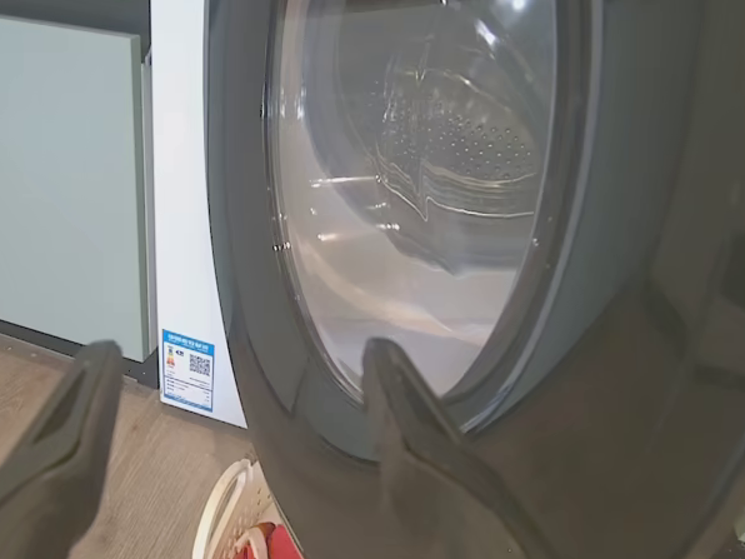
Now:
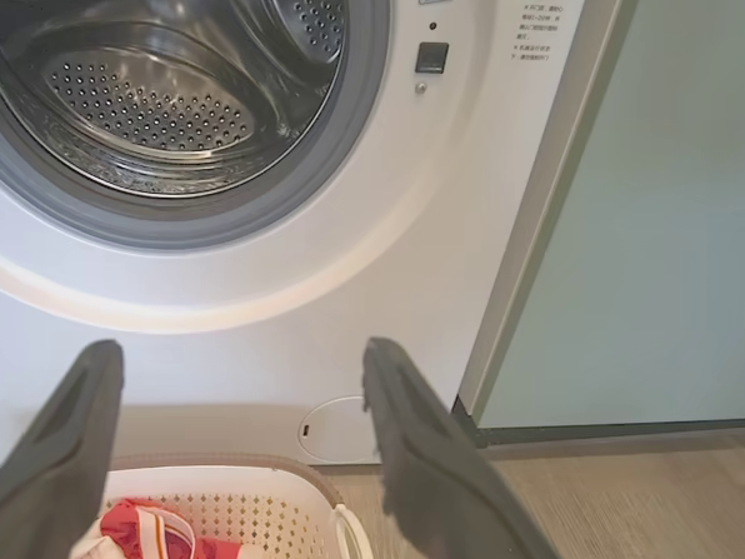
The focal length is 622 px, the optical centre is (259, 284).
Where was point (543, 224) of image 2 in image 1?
out of view
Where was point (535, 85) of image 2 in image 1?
out of view
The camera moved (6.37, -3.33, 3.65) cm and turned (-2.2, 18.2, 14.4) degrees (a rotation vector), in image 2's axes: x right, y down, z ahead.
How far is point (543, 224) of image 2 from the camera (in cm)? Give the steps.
Same point in image 1: out of view, so can't triangulate
Estimated depth ≈ 54.2 cm
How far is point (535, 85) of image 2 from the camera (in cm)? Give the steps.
Same point in image 1: out of view, so can't triangulate
Estimated depth ≈ 45.7 cm
